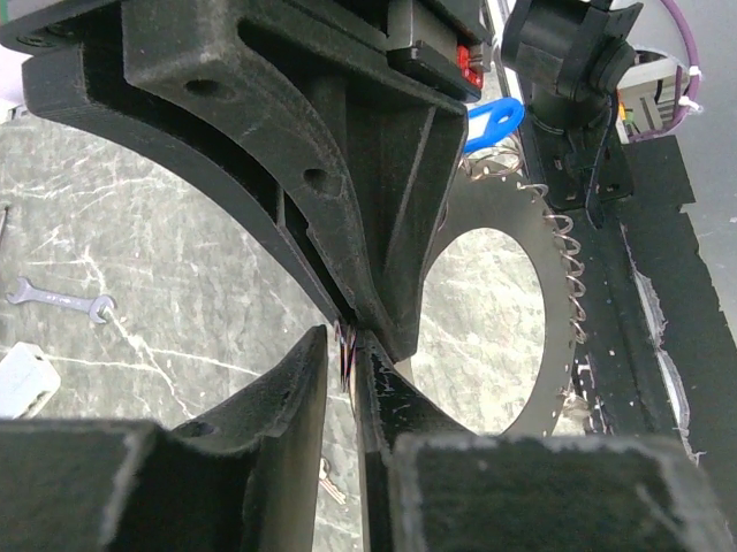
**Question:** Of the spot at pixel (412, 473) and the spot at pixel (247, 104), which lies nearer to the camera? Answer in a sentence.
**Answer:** The spot at pixel (412, 473) is in front.

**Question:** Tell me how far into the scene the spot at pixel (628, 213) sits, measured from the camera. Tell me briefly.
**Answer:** Looks like 43 cm.

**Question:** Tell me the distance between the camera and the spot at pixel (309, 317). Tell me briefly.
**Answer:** Approximately 49 cm.

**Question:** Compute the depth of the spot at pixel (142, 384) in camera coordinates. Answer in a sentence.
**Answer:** I'd estimate 52 cm.

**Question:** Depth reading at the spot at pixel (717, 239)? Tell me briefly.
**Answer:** Depth: 40 cm.

